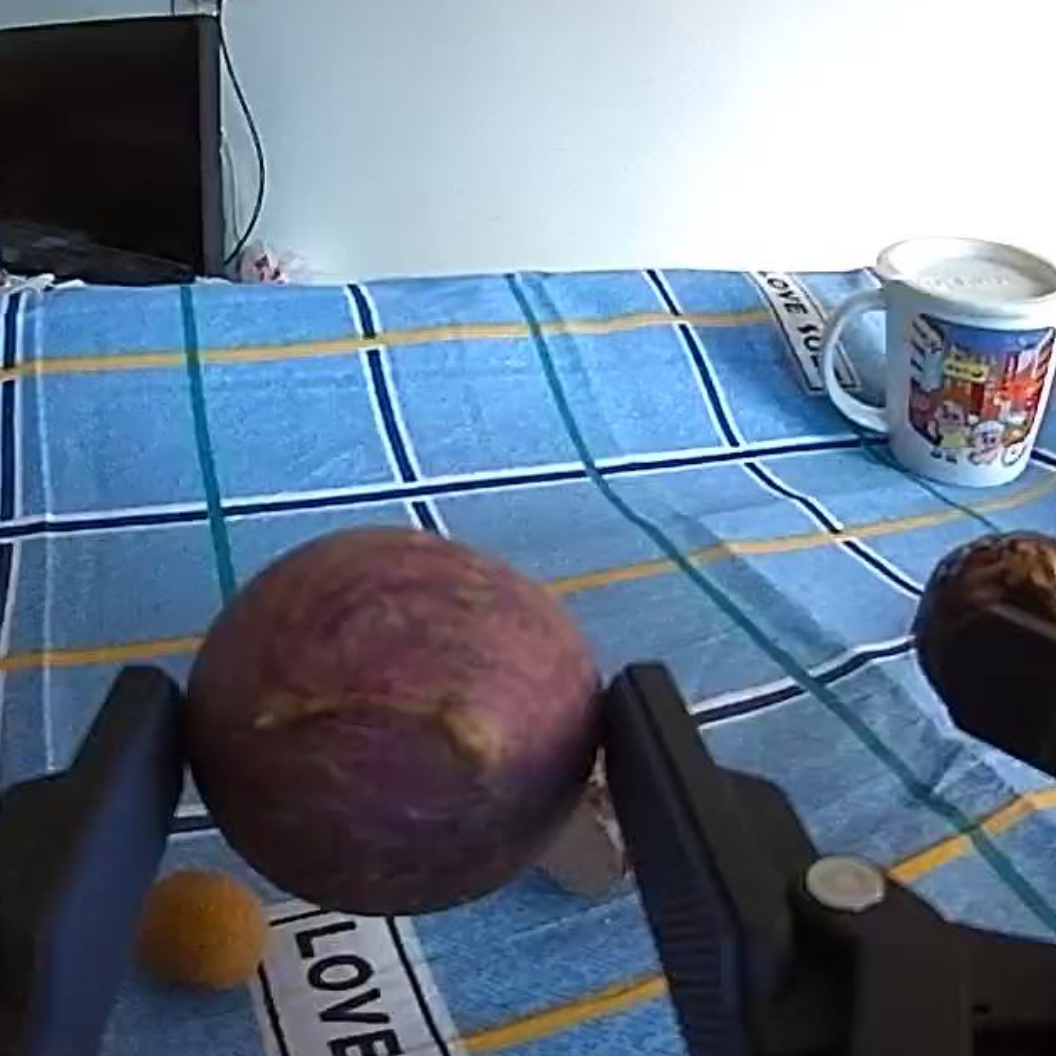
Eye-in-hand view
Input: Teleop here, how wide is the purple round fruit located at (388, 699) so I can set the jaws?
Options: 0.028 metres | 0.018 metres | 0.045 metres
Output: 0.045 metres
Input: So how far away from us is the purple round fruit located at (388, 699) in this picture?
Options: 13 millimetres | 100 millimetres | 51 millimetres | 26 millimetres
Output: 100 millimetres
